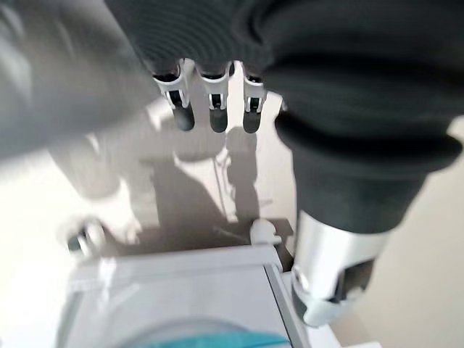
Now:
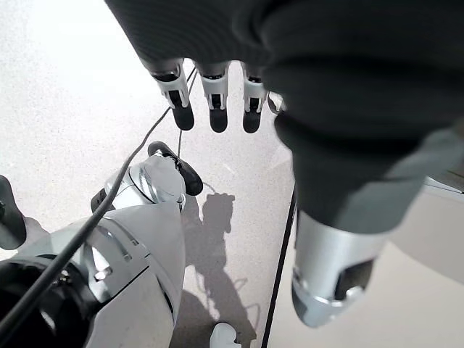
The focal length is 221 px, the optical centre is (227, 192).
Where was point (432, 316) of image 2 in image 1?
out of view
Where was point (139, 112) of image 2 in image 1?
out of view
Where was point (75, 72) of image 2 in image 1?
out of view
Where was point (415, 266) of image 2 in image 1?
out of view
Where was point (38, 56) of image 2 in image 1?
out of view
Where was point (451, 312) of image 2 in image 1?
out of view
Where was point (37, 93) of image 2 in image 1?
out of view
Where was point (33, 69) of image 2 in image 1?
out of view
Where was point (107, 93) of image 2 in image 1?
out of view
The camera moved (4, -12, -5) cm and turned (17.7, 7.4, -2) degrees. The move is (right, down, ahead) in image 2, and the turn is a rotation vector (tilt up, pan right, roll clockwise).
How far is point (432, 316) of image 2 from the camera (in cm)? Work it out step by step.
Same point in image 1: out of view, so can't triangulate
Depth by eye: about 37.5 cm
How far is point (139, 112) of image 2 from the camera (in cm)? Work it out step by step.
Same point in image 1: out of view, so can't triangulate
Depth by eye: about 64.7 cm
